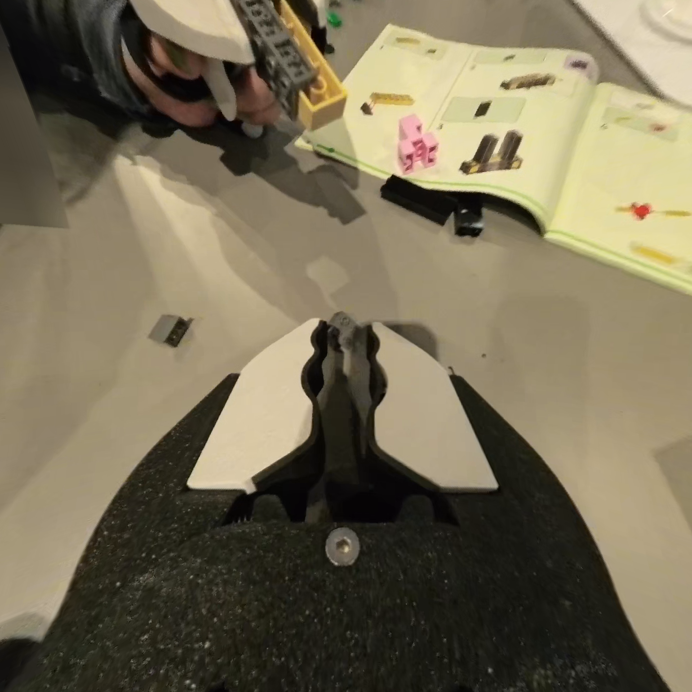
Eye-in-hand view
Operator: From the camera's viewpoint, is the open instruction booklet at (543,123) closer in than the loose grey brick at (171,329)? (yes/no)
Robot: no
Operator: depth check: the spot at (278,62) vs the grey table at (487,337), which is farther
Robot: the grey table at (487,337)
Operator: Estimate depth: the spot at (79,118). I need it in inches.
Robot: 8.9 inches
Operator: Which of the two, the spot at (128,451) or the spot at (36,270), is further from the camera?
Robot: the spot at (36,270)
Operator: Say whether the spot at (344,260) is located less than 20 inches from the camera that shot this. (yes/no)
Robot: yes
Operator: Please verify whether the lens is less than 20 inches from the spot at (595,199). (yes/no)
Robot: yes
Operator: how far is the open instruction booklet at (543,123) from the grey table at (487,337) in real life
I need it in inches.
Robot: 6.5 inches
